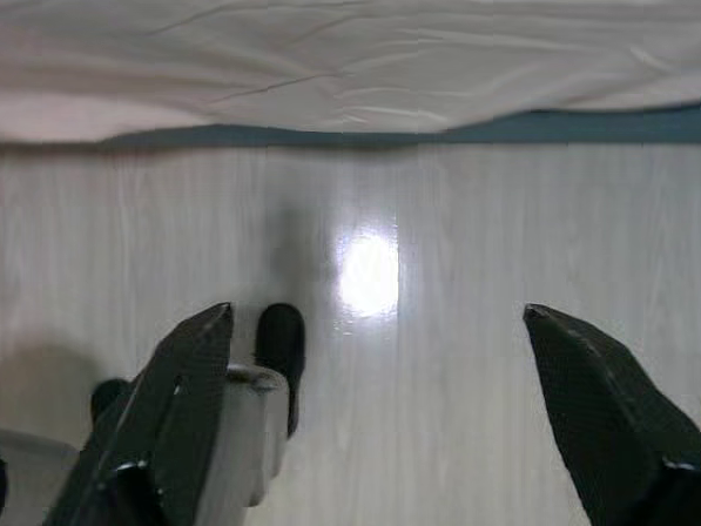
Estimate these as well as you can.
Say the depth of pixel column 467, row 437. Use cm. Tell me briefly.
From where the picture was taken, pixel column 467, row 437 is about 65.5 centimetres away.
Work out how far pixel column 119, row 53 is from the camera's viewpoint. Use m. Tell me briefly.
From the lens, pixel column 119, row 53 is about 0.284 metres away.
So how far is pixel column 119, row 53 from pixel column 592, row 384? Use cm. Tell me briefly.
From pixel column 119, row 53 to pixel column 592, row 384 it is 30.9 centimetres.
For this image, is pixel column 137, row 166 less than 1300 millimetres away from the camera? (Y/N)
Y
